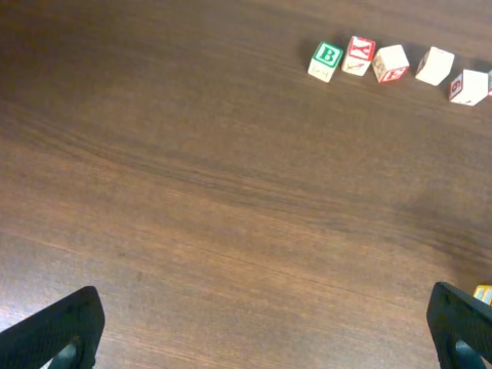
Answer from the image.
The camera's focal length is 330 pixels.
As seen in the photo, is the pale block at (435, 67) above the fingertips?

Yes.

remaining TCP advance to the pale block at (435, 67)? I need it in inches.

Around 14.1 inches forward.

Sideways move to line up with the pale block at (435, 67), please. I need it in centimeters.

20.4 centimeters to the right or so.

